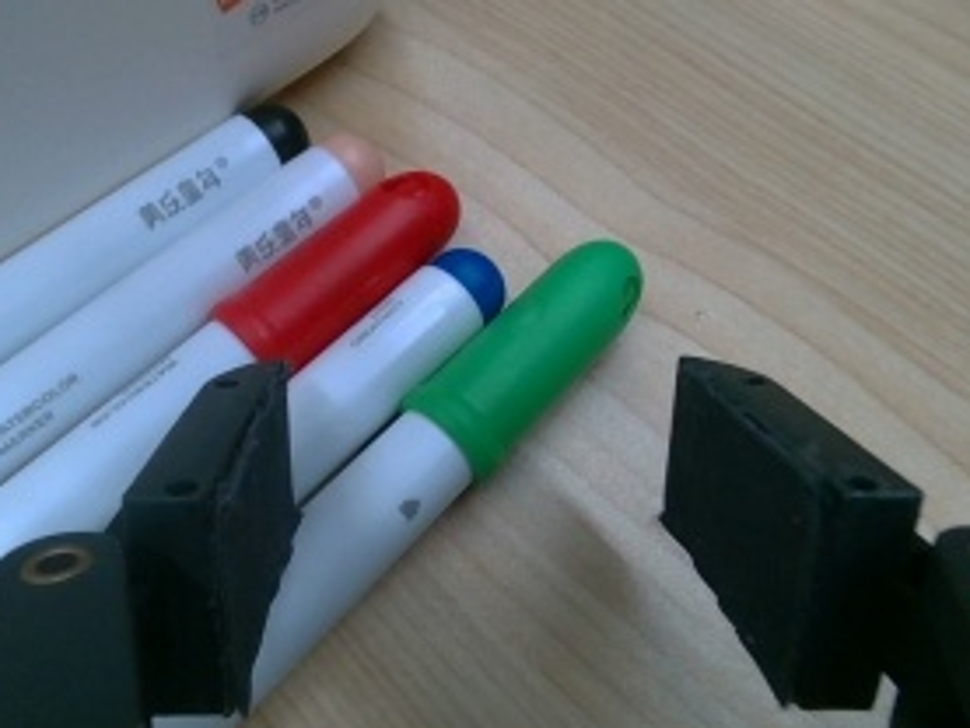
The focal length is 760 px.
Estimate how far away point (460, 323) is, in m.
0.120
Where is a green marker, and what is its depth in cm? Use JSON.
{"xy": [513, 369], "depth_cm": 11.4}
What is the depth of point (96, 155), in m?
0.120
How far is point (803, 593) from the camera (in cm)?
7.0
